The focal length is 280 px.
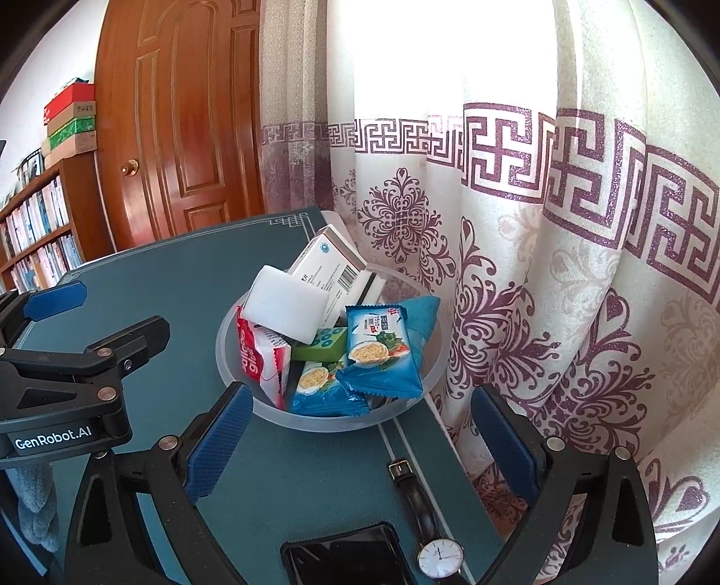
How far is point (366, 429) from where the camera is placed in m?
0.209

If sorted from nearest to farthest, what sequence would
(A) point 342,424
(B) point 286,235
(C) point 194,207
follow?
(A) point 342,424
(B) point 286,235
(C) point 194,207

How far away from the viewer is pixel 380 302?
26.7cm

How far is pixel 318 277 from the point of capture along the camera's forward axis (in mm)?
260

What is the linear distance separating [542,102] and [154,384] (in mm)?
389

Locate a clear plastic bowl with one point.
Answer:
(234, 360)

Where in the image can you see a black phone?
(346,558)

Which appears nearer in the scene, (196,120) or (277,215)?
(277,215)

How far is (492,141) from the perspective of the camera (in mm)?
107

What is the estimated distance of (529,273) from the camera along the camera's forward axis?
0.377 feet

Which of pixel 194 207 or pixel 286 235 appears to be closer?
pixel 286 235

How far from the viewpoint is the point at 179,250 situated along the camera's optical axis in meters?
0.473

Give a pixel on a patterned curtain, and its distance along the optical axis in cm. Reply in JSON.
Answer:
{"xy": [562, 269], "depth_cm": 9.0}

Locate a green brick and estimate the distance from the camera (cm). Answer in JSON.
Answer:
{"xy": [322, 344], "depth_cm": 21.7}

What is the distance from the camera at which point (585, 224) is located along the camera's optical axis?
0.245 ft

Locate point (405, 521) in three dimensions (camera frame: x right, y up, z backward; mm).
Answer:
(31, -149, -146)

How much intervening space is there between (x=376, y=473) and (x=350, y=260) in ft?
0.679

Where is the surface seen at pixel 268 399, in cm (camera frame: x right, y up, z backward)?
(-7.7, -7.9, -21.2)

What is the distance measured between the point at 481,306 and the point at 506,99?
11.9 centimetres

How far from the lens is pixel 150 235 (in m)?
0.904

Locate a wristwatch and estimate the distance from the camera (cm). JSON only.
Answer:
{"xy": [431, 530], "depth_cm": 13.2}

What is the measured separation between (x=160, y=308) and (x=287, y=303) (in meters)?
0.269

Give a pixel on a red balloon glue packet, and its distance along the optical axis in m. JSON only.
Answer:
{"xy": [256, 355], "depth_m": 0.204}
